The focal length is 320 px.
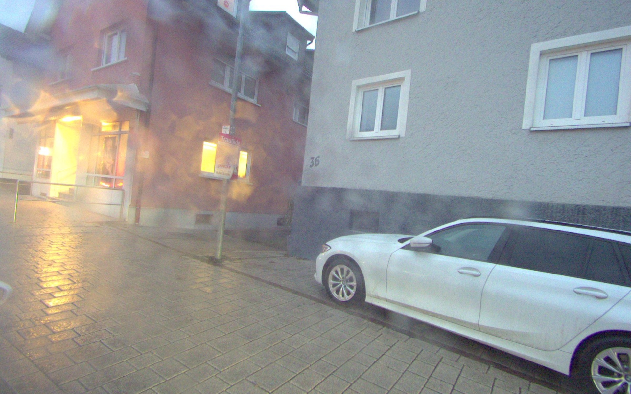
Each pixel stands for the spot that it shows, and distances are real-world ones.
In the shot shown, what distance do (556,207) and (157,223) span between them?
1026cm

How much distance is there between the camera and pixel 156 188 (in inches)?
402

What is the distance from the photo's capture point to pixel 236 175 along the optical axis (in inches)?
263

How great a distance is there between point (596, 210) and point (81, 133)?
1607 cm

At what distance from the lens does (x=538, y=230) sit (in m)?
3.21

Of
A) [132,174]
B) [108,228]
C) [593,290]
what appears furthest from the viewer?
[132,174]

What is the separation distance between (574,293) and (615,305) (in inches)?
10.6

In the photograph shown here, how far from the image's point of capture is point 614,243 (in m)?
2.88

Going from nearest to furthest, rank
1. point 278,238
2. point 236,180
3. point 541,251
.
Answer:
1. point 541,251
2. point 236,180
3. point 278,238

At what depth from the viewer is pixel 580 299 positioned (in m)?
2.78

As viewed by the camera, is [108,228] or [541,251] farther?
[108,228]

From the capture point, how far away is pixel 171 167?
34.7 ft

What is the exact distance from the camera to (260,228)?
46.3 ft

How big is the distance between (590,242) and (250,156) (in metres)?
12.0

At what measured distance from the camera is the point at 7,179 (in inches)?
661

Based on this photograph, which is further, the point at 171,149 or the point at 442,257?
the point at 171,149

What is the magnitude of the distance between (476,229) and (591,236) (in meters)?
0.96

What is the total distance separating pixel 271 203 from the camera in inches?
575

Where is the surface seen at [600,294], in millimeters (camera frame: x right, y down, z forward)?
(2365, 713, 2706)

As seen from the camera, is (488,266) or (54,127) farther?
(54,127)

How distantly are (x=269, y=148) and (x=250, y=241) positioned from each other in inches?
187

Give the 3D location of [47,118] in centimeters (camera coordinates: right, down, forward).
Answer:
(-966, -304, 1164)

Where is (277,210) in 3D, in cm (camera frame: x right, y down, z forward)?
(-184, 23, 1499)
